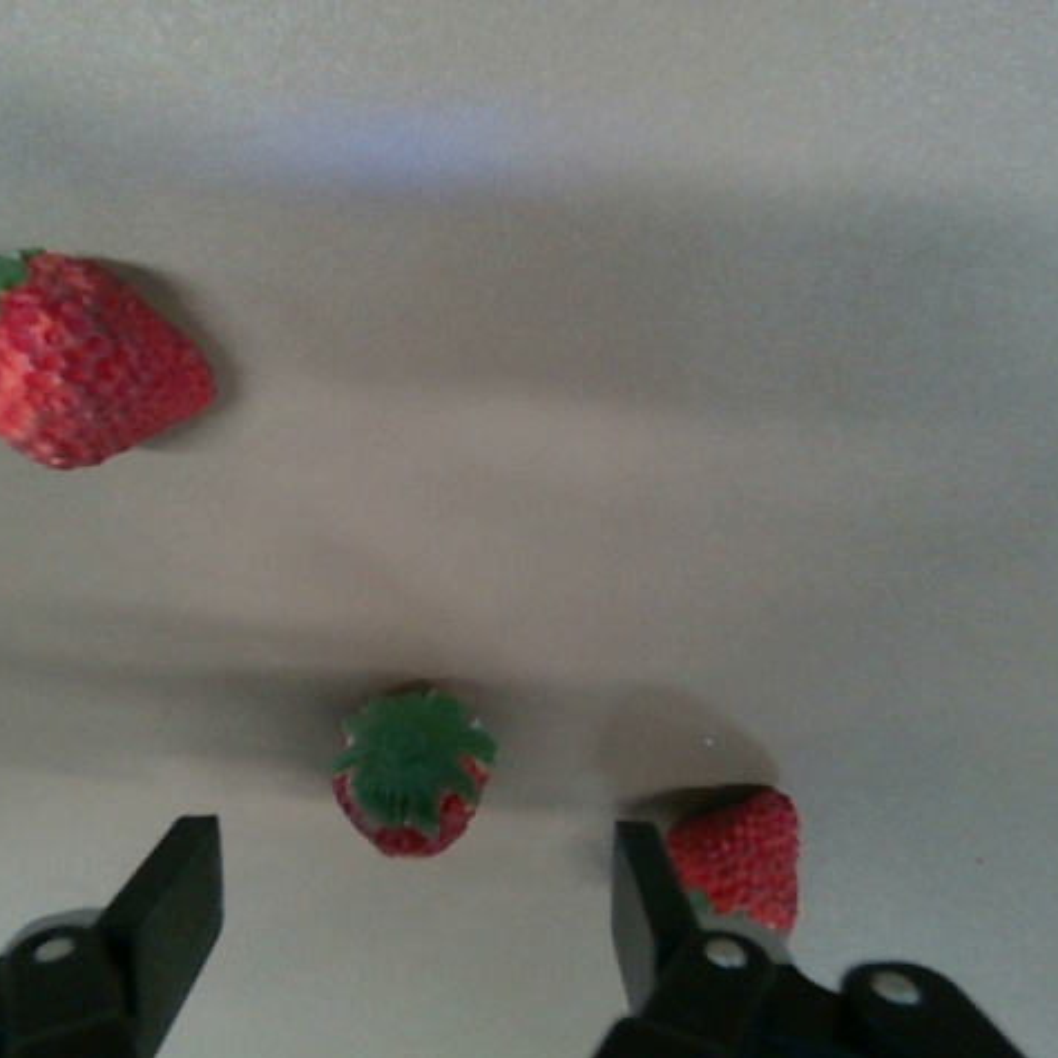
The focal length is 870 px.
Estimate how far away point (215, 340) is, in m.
0.148
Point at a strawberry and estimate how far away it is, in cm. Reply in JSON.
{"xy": [56, 356], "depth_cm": 12.2}
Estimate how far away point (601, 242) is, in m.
0.142
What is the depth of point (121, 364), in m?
0.128
